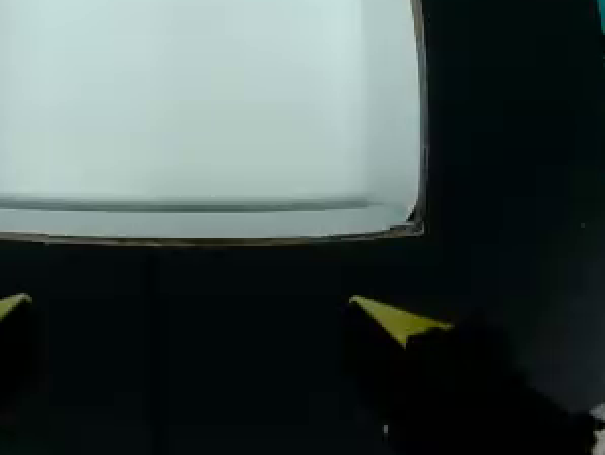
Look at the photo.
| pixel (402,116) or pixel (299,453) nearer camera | Pixel (402,116). |
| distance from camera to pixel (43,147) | 29.9 cm. |
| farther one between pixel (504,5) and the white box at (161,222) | Pixel (504,5). |
